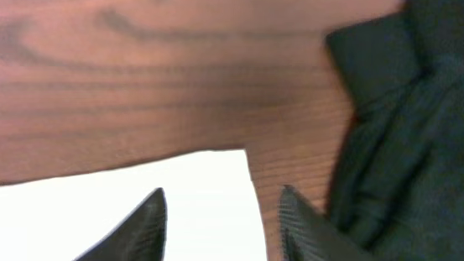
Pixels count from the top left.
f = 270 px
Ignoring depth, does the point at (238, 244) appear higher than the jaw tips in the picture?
no
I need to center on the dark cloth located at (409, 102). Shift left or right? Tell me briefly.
right
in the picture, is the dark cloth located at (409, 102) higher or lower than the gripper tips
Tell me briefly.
In the picture, the dark cloth located at (409, 102) appears higher than the gripper tips.
